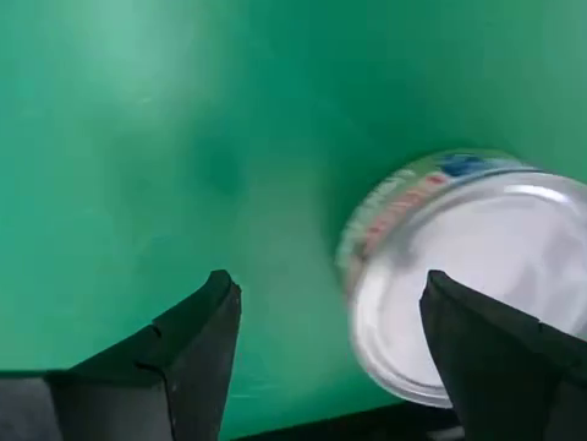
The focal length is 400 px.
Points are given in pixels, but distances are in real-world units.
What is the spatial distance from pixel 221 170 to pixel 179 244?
0.031 meters

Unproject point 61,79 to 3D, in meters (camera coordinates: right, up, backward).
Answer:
(-0.067, 0.041, -0.113)

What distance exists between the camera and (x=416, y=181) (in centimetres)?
11.9

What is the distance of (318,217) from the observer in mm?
139

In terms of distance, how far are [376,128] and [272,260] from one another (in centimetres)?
5.8

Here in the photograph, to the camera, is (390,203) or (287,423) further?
(287,423)

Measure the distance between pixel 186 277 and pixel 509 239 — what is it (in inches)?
4.18

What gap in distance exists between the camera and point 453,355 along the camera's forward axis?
0.283 ft

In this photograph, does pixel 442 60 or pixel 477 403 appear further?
pixel 442 60

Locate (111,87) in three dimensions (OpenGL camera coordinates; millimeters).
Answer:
(-53, 39, -116)

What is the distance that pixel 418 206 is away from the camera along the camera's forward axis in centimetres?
10.7

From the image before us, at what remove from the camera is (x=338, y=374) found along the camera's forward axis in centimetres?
17.0

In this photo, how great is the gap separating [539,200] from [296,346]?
0.337 ft

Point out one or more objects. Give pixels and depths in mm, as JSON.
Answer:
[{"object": "can", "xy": [510, 245], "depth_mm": 114}]

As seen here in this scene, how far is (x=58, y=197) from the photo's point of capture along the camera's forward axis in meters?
0.127

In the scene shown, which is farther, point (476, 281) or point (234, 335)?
point (476, 281)

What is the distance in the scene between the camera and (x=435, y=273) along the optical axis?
0.103 m

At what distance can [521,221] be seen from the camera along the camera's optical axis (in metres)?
0.110
